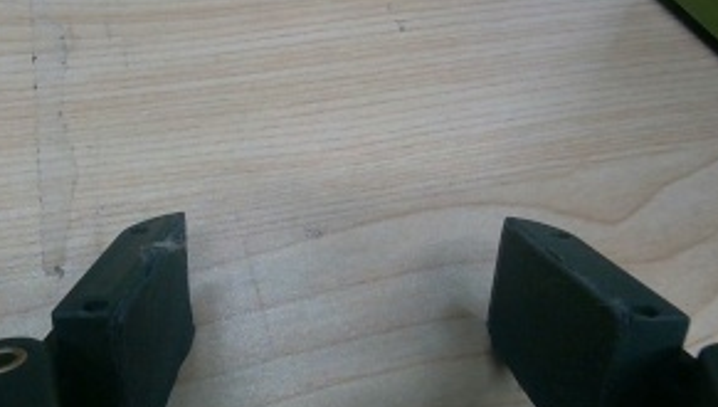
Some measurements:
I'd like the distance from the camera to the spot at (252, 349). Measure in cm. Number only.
9.8
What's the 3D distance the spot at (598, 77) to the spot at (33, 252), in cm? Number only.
14.2
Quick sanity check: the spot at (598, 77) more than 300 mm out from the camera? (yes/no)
no
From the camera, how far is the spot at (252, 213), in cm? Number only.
11.4
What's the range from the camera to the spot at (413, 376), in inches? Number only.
3.9
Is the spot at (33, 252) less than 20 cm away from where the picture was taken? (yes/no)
yes
